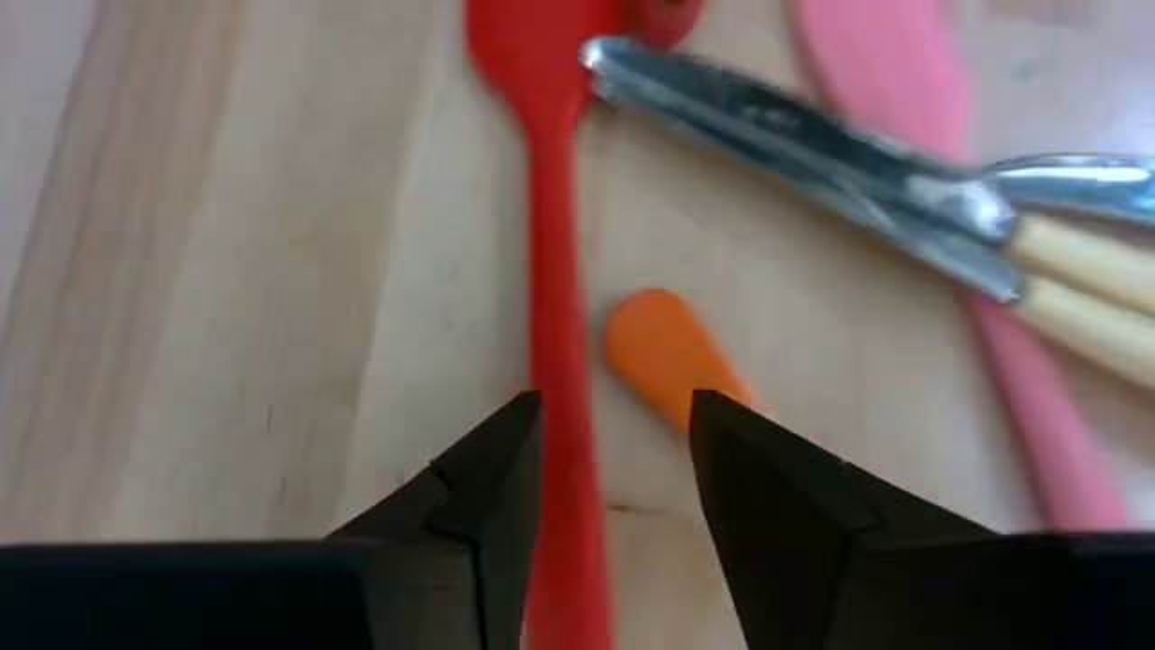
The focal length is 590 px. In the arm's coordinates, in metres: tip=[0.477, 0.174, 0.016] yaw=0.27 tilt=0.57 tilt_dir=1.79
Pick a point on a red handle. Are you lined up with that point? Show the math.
Red handle: at (560, 325)
Spot straight below the gripper: (619, 426)
Gap right in the image ≈ -0.013 m
Gap up in the image ≈ 0.021 m
Image right, in the arm's axes = (cos(yaw), sin(yaw)) = (cos(0.27), sin(0.27)) = (0.964, 0.267)
Image up, in the arm's axes = (-sin(yaw), cos(yaw)) = (-0.267, 0.964)
Move = gap right * image right + gap up * image up = -0.013 * (0.964, 0.267) + 0.021 * (-0.267, 0.964) = (-0.018, 0.017) m
Target = tip + move = (0.477, 0.174) + (-0.018, 0.017) = (0.459, 0.191) m
Distance to move = sqrt((-0.018)^2 + 0.017^2) = 0.025 m
Lined up (within 0.02 m)? 0.025 >= 0.02, so no
